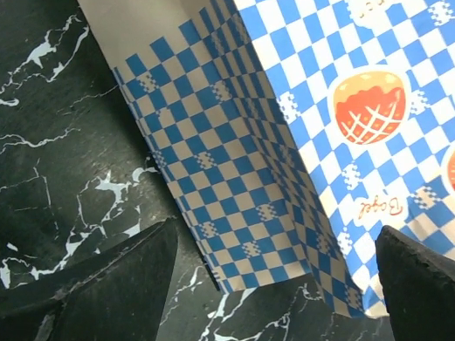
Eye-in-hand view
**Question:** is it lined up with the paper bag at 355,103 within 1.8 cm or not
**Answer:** no

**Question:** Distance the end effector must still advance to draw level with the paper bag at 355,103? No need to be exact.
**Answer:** 7 cm

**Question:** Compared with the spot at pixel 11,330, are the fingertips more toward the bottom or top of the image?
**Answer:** top

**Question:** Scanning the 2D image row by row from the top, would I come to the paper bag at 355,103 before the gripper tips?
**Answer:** yes

